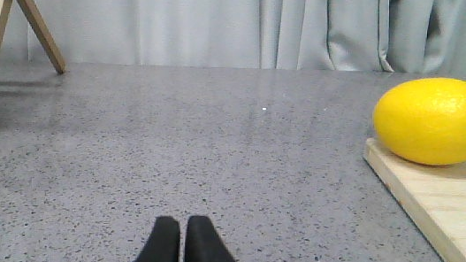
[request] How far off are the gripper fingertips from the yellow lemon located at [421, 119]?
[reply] 26.2 cm
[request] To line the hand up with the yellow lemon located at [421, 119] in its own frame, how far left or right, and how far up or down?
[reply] right by 17.2 cm; down by 3.6 cm
